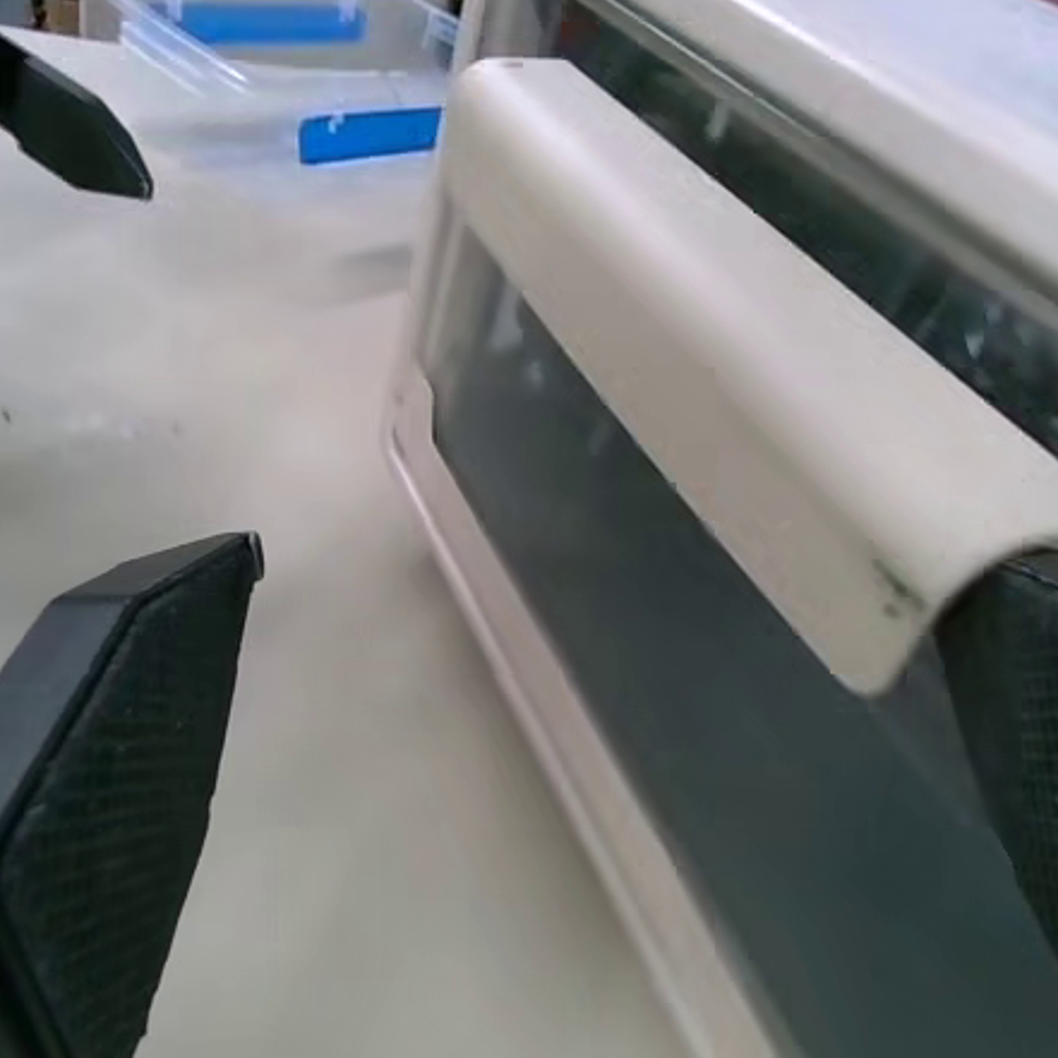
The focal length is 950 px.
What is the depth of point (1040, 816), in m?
0.078
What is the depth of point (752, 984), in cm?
17.2
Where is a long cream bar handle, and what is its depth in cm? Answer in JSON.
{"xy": [730, 365], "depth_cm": 10.9}
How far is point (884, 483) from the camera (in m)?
0.092
